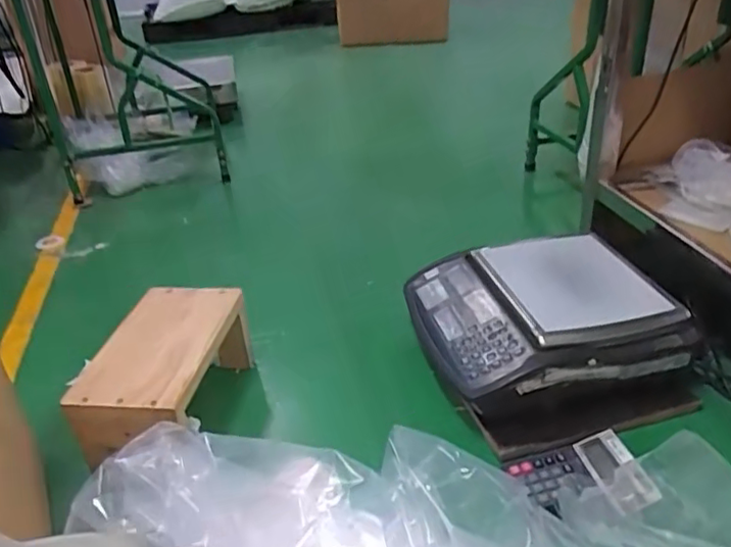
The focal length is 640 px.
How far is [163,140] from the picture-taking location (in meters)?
1.920

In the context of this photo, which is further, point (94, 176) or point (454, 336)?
point (94, 176)

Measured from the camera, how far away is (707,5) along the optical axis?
4.718 feet

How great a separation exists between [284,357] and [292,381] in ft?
0.201

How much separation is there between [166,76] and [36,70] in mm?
421

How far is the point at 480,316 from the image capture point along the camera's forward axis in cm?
101.1

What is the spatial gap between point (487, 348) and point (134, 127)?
154.5cm

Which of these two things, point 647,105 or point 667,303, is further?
point 647,105

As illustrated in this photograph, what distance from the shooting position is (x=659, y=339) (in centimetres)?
94.2

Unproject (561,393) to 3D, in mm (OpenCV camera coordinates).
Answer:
(291, 178, 947)

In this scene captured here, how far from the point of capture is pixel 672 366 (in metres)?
0.955

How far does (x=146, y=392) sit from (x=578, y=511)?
0.565 m

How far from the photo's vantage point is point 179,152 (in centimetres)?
192.3

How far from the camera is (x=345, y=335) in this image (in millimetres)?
1387

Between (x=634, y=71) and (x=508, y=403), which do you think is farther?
(x=634, y=71)

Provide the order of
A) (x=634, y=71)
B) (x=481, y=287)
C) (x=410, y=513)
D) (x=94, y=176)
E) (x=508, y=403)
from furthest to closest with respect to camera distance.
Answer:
1. (x=94, y=176)
2. (x=634, y=71)
3. (x=481, y=287)
4. (x=508, y=403)
5. (x=410, y=513)

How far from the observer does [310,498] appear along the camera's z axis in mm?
748

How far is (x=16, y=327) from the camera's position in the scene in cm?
127.3

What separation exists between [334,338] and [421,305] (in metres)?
0.335

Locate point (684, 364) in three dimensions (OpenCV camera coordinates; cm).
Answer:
(47.6, 13.6, 95.1)

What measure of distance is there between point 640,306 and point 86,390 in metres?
0.817

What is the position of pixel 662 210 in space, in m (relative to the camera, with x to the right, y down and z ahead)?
(0.528, -0.112, 1.135)

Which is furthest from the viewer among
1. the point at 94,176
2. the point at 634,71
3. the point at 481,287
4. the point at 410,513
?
the point at 94,176
